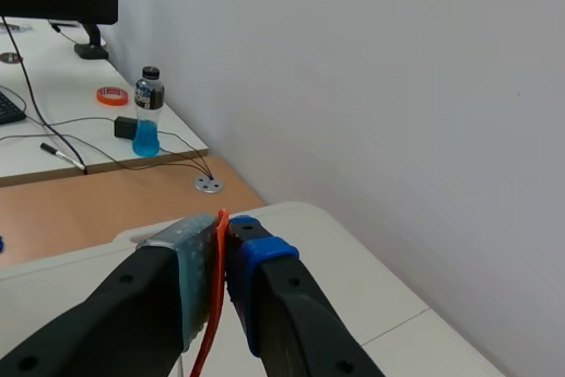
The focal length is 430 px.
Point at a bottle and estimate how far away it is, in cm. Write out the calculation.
Location: (150, 94)
Endpoints: (146, 156), (151, 67)
Size in pixels = sqrt((151 - 146)**2 + (156 - 67)**2) = 89 px
Actual size ~ 22.2 cm
Depth = focal length * actual size / size in pixels = 430 * 22.2 / 89 = 107.3 cm
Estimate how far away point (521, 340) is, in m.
0.63
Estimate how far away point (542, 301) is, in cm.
59.3
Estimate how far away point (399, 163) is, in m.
0.73
